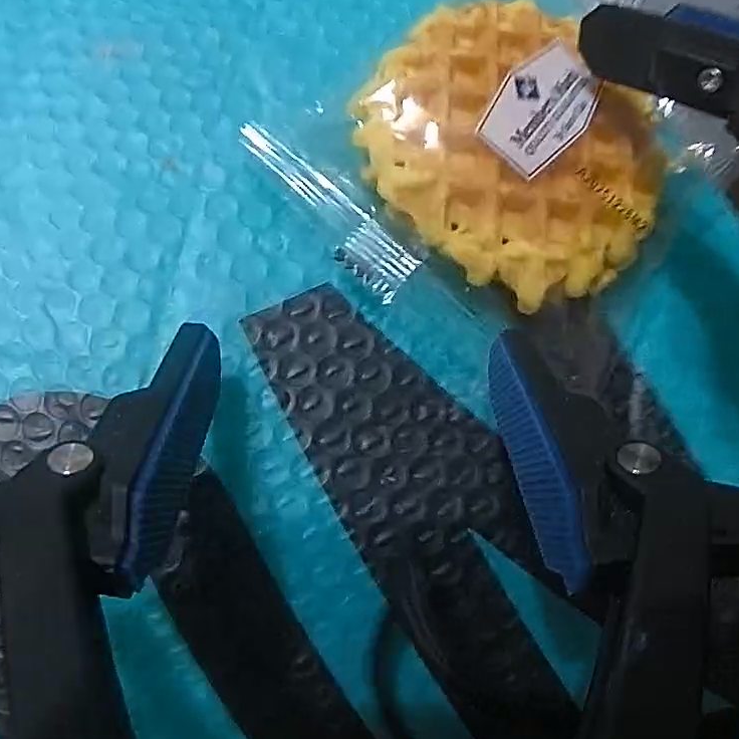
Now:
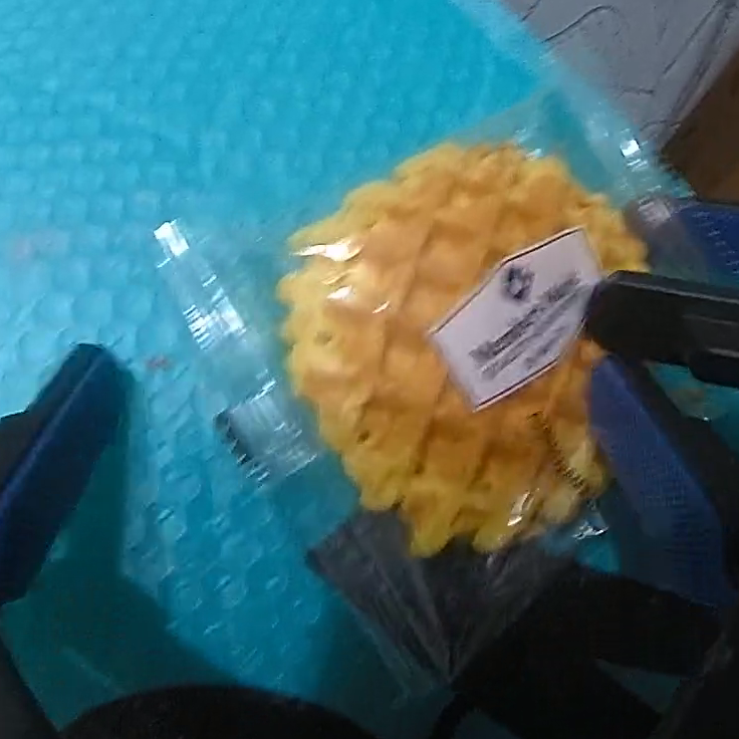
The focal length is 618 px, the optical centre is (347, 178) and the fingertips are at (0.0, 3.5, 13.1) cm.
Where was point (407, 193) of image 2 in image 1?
[423, 46]
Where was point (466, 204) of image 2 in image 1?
[470, 43]
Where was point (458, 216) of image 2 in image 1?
[467, 51]
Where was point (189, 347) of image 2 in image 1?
[207, 134]
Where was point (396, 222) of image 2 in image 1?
[423, 68]
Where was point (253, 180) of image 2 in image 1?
[296, 38]
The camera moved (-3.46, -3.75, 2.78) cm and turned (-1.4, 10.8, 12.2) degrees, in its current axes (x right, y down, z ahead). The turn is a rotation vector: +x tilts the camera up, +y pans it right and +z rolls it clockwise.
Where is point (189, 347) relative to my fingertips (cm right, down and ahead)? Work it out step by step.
Same point in image 1: (207, 134)
Lens distortion: small
Corrected for the turn = (207, 134) rotated by (1.4, -10.8, -12.2) degrees = (70, 161)
Shift in y = 161 − 347 = -186 px
Pixels from centre = 161 − 178 = -17 px
Depth = (focal length × move down − pixels from centre × move ahead) / shift = (618 × (-3.75) − (-17) × 2.78) / (-186) = (-2317.5 − (-47.26)) / (-186) = -2270.24 / (-186) = 12.2 cm
Right of the camera ≈ -3.3 cm
Down from the camera ≈ 3.5 cm
Offset = (right, down, depth) − fingertips = (-3.3, 3.5, 12.2) − (0.0, 3.5, 13.1) = (-3.3, 0.0, -0.9) cm
Would closing now pinch that exact spot? maybe
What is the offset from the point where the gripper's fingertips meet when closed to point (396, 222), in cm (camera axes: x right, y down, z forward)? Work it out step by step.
Same point in image 1: (423, 68)
Lens distortion: small
Corrected for the turn = (423, 68) rotated by (1.4, -10.8, -12.2) degrees = (280, 51)
Shift in y = 51 − 222 = -171 px
Pixels from centre = 51 − 178 = -127 px
Depth = (focal length × move down − pixels from centre × move ahead) / shift = (618 × (-3.75) − (-127) × 2.78) / (-171) = (-2317.5 − (-353.06)) / (-171) = -1964.44 / (-171) = 11.5 cm
Right of the camera = (x − centre x) × depth / focal length = (396 − 347) × 11.5 / 618 = 0.9 cm
Down from the camera = (y − centre y) × depth / focal length = (222 − 178) × 11.5 / 618 = 0.8 cm
Offset = (right, down, depth) − fingertips = (0.9, 0.8, 11.5) − (0.0, 3.5, 13.1) = (0.9, -2.7, -1.6) cm
Would closing now pinch that exact spot? no
